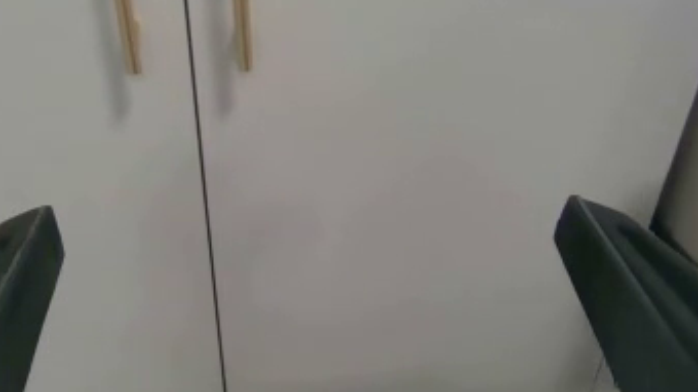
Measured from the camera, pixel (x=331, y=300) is 63.7 centimeters away.
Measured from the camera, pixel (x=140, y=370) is 64.3 centimeters away.
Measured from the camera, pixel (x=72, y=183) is 52.5 centimeters away.
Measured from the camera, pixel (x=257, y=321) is 63.6 centimeters away.
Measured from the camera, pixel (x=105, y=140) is 51.3 centimeters away.
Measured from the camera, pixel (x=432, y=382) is 72.1 centimeters away.
